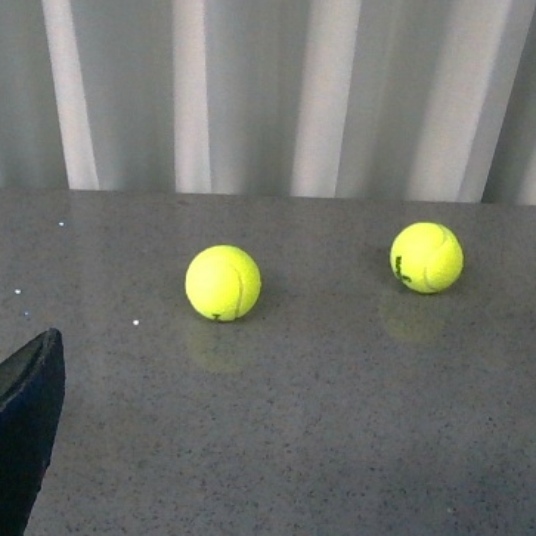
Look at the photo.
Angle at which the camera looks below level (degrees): 35
